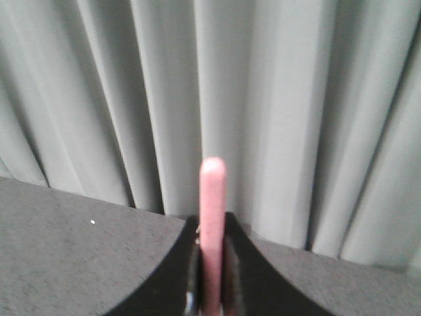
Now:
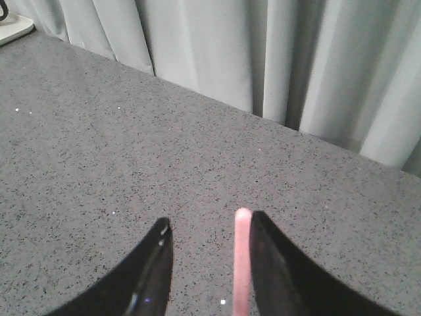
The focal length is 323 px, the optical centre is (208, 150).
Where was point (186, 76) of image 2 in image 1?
[73, 185]
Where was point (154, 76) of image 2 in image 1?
[48, 187]
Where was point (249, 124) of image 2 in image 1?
[124, 214]
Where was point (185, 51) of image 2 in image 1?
[69, 167]
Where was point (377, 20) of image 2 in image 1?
[183, 140]
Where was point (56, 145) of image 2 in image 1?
out of view
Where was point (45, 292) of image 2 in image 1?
out of view
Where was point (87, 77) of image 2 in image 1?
out of view
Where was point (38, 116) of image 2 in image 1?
out of view
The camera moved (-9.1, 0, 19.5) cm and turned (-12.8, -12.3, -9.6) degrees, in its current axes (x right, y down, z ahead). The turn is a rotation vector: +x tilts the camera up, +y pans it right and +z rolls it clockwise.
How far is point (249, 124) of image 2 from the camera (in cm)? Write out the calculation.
Same point in image 1: (124, 214)
Lens distortion: small
Without the rotation = (124, 214) rotated by (12.8, 12.3, 9.6) degrees = (193, 132)
Disparity in x = 193 - 249 = -56 px
Pixels from centre = 193 - 208 = -15 px
Depth = (focal length × move right - pixels from centre × move ahead) / disparity = (323 × (-9.1) - (-15) × 19.5) / (-56) = (-2939.3 - (-292.5)) / (-56) = -2646.8 / (-56) = 47.3 cm
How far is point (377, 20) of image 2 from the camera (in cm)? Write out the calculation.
Same point in image 1: (183, 140)
Lens distortion: small
Without the rotation = (183, 140) rotated by (12.8, 12.3, 9.6) degrees = (261, 67)
Disparity in x = 261 - 377 = -116 px
Pixels from centre = 261 - 208 = 53 px
Depth = (focal length × move right - pixels from centre × move ahead) / disparity = (323 × (-9.1) - 53 × 19.5) / (-116) = (-2939.3 - 1033.5) / (-116) = -3972.8 / (-116) = 34.2 cm
